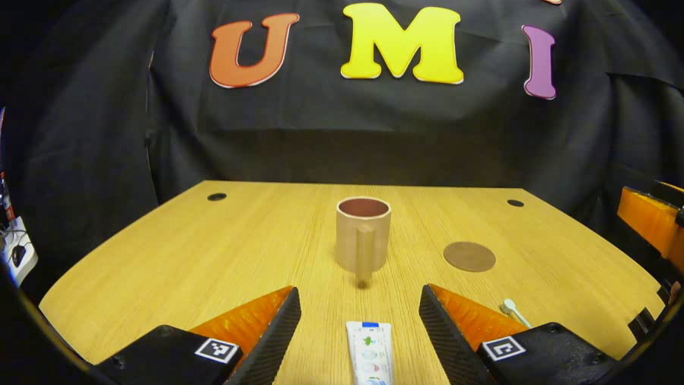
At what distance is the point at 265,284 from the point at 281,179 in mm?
441

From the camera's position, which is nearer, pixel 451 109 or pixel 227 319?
pixel 227 319

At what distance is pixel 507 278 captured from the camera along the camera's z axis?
261 millimetres

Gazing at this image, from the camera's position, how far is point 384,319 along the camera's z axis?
0.749 feet

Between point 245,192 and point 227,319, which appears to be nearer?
point 227,319

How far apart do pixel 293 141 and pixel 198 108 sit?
341 millimetres

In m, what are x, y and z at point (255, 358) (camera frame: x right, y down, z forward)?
(-0.037, 0.075, 0.071)

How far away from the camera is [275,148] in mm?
651

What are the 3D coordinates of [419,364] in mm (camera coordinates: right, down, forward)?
(68, 182, 163)

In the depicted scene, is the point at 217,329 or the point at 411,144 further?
the point at 411,144

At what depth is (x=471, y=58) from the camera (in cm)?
52.7

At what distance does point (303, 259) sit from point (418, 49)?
64.3cm

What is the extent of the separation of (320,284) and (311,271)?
33 mm

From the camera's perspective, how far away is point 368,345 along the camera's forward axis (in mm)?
185

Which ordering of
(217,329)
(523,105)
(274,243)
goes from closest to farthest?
(217,329) < (274,243) < (523,105)

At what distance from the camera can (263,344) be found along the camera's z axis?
83 mm

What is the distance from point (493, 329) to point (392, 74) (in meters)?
0.651

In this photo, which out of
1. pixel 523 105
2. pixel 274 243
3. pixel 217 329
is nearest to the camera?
pixel 217 329

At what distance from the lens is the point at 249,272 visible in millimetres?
302

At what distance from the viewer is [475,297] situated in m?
0.240

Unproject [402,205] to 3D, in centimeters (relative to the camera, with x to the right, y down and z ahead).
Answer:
(13.5, 3.4, 52.6)

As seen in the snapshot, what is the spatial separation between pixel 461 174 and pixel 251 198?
0.581 metres

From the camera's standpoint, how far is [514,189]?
638 mm
